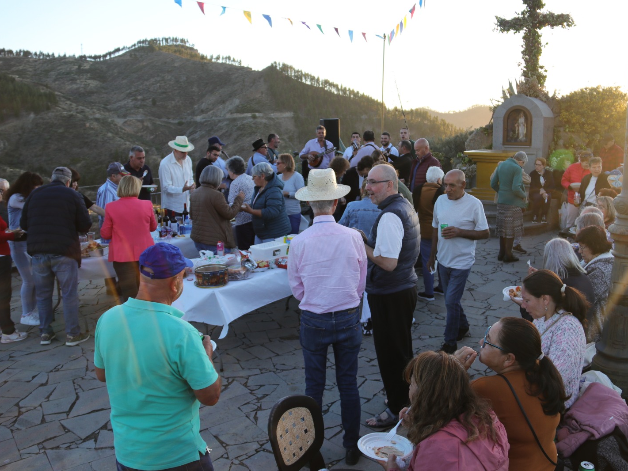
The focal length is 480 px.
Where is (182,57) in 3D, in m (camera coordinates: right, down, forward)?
(-16.74, -22.70, 61.40)

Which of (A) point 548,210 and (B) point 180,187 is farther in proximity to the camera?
(A) point 548,210

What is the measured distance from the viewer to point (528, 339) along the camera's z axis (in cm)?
222

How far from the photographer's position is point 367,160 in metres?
6.09

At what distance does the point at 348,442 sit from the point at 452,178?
8.92 feet

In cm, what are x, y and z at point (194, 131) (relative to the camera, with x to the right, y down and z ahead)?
(-1180, -1027, 4755)

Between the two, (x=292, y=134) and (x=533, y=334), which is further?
(x=292, y=134)

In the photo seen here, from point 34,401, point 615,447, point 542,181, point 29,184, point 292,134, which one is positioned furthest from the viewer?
point 292,134

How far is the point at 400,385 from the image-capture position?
12.6 feet

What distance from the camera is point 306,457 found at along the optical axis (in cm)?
240

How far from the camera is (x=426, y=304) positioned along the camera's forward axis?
6.50 meters

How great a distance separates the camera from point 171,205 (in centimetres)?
784

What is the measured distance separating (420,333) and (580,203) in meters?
4.49

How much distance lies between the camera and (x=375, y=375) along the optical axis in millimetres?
4689

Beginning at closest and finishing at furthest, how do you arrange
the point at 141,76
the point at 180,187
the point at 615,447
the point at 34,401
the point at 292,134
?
the point at 615,447
the point at 34,401
the point at 180,187
the point at 292,134
the point at 141,76

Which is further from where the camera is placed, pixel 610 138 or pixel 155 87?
pixel 155 87

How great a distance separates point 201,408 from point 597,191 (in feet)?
22.4

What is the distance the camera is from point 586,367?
417cm

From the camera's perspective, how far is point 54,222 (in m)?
5.23

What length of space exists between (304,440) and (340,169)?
5145mm

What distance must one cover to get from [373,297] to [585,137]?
12829 mm

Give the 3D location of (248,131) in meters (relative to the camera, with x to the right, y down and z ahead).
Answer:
(-6.12, -9.70, 44.80)

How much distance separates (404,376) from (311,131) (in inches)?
1864
